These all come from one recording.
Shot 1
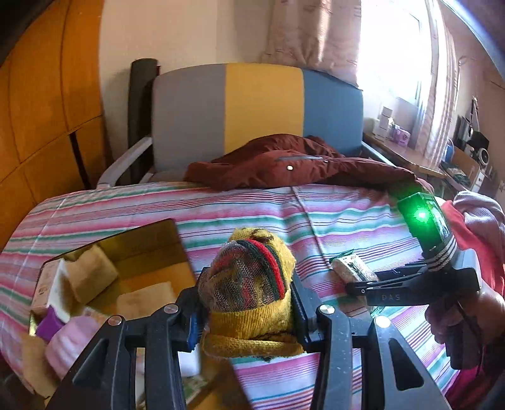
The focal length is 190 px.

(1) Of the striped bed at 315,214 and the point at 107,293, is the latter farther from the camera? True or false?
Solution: false
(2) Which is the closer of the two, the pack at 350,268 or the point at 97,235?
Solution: the pack at 350,268
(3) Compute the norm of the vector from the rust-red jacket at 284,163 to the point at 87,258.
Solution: 39.8 cm
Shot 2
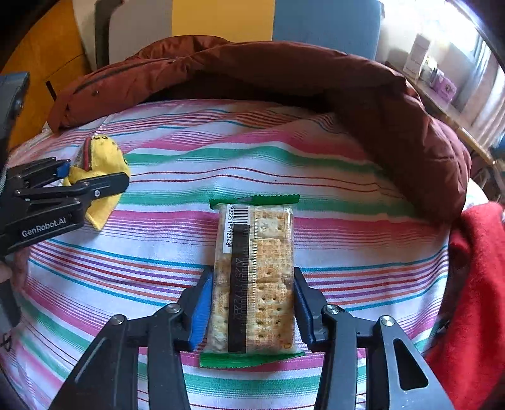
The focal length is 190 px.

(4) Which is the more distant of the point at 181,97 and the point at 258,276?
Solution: the point at 181,97
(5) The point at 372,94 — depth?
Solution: 12.1 cm
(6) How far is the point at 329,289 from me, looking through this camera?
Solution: 11.9 cm
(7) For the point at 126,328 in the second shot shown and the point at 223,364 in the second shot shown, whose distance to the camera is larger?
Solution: the point at 223,364 in the second shot shown
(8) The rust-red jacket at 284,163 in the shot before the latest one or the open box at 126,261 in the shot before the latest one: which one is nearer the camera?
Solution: the open box
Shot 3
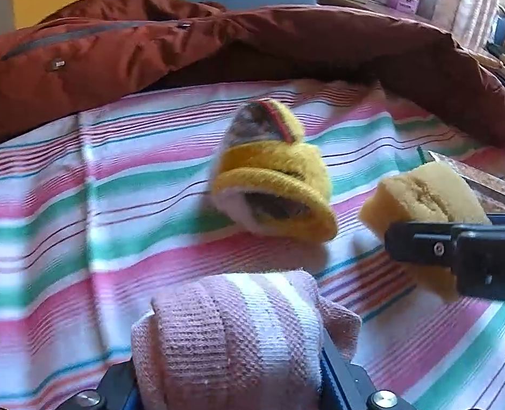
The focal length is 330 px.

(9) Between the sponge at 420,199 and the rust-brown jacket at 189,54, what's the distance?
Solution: 21.7 cm
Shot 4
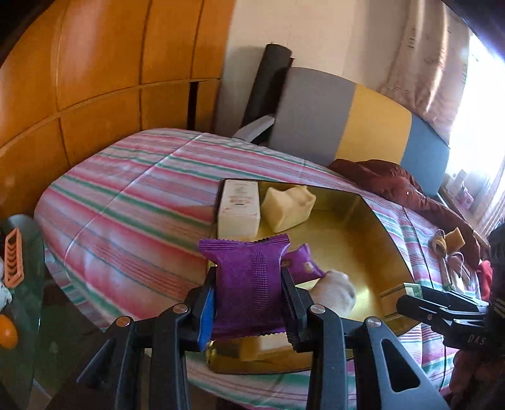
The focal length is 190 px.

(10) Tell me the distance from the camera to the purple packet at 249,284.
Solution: 9.8 cm
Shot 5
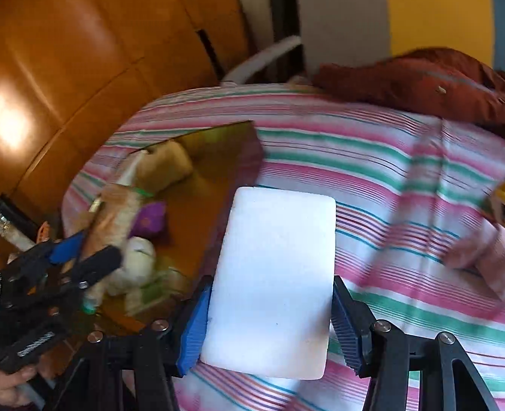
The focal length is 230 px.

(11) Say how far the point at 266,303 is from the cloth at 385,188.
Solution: 19.1 cm
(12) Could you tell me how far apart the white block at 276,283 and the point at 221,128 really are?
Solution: 24.7 cm
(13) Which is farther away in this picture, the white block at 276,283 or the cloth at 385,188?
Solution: the cloth
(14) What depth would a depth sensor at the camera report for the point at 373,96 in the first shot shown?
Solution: 95.1 cm
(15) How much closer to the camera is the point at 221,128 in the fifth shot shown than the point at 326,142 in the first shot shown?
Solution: 57.6 cm
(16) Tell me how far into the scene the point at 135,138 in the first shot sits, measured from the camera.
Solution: 87.1 cm
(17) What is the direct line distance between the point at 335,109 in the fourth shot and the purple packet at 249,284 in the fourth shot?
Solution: 104.7 cm
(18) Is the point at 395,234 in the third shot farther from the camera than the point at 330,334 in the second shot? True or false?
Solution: true
